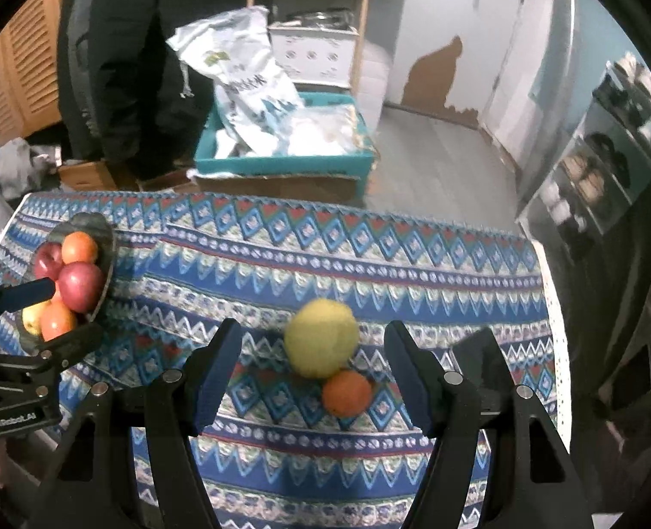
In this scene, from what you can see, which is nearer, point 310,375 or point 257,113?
point 310,375

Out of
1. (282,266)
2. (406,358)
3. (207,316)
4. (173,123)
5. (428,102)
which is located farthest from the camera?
(428,102)

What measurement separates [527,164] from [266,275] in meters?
1.405

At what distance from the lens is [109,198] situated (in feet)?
1.109

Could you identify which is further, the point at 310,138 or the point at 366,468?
the point at 310,138

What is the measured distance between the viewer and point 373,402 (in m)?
0.256

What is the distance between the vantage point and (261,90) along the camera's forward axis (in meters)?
0.478

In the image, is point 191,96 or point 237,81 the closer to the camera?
point 237,81

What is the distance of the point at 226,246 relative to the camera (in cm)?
31.9

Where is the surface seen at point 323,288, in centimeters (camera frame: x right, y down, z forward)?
(-0.3, 2.9, 31.8)

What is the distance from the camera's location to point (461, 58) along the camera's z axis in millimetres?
1032

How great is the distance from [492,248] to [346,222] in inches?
9.26

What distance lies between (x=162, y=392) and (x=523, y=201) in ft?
5.009

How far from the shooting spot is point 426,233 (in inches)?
13.82

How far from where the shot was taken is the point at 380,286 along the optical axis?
0.326m

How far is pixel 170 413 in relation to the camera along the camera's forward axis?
5.5 centimetres

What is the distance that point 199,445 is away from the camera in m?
0.198

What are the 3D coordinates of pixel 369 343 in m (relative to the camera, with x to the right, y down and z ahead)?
(0.051, 0.091, 0.293)

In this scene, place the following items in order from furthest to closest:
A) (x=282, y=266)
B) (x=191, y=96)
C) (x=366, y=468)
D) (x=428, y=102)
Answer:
(x=428, y=102) → (x=191, y=96) → (x=282, y=266) → (x=366, y=468)

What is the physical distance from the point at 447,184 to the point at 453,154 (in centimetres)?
29.7

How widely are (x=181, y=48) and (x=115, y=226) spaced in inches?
13.73

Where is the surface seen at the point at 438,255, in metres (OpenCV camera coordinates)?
(0.157, -0.011, 0.344)

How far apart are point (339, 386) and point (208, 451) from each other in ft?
0.493
